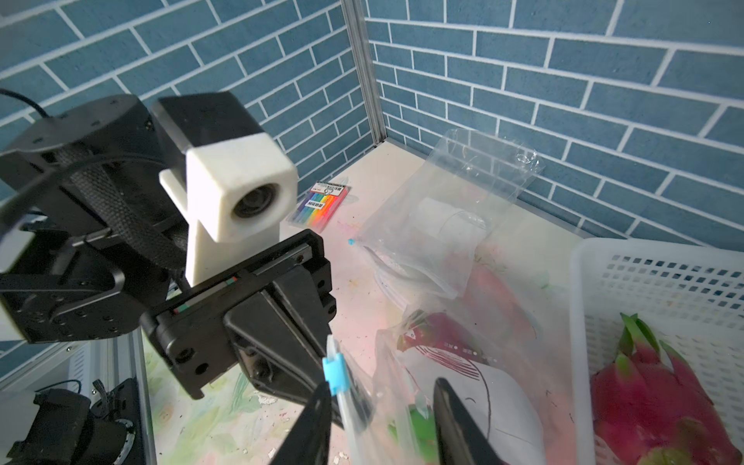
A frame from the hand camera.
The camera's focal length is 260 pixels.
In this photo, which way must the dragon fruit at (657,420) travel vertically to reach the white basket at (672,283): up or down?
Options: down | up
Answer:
up
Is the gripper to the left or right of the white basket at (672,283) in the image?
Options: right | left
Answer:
left
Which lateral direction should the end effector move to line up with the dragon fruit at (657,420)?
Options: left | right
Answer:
right
